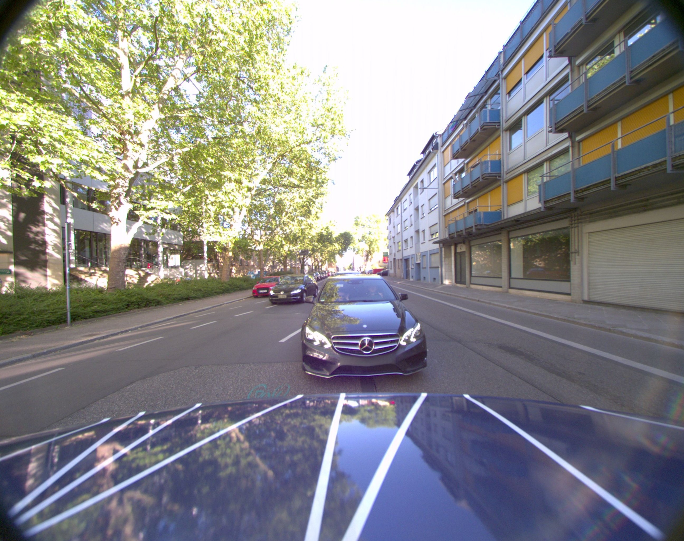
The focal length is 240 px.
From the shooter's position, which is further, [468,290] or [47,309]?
[468,290]

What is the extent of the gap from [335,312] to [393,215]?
4208cm

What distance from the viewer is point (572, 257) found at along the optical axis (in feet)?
29.8

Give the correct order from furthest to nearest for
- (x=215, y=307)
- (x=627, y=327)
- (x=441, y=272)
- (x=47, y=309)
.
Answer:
(x=441, y=272) → (x=215, y=307) → (x=47, y=309) → (x=627, y=327)

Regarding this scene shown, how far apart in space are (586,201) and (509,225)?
4.21 m

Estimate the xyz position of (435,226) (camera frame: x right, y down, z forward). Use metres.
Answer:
(8.88, -4.45, 23.10)

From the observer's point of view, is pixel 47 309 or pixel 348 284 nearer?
pixel 348 284

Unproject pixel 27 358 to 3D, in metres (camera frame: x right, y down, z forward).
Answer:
(-6.96, 1.87, 5.30)

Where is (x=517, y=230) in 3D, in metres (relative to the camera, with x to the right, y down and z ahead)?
(8.80, -2.17, 12.16)

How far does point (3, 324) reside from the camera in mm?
6416

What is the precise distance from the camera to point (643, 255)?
7.08m

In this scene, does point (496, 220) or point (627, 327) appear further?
point (496, 220)

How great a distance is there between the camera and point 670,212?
21.0 feet

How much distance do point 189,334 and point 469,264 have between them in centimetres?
1678

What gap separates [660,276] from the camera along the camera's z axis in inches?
262

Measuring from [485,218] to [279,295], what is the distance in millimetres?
11557

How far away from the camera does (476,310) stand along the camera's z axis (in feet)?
32.4

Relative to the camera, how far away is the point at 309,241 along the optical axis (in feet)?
137

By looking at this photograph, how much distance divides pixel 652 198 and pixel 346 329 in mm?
9697

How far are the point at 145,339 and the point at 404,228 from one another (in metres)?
33.5

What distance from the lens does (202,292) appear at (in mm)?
14847

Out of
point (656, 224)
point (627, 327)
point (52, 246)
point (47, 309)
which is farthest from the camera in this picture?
point (52, 246)

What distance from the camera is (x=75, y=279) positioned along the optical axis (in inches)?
597
